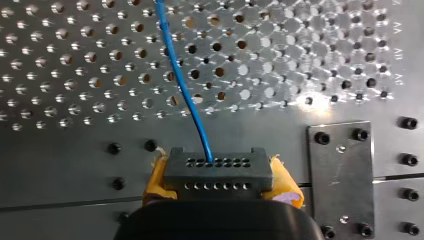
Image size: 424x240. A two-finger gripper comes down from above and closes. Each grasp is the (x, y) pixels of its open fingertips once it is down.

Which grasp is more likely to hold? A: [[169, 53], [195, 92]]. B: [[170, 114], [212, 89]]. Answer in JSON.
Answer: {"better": "B", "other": "finger_hits_object"}

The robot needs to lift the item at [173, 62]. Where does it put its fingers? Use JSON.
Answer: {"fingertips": [[153, 27], [210, 117]]}

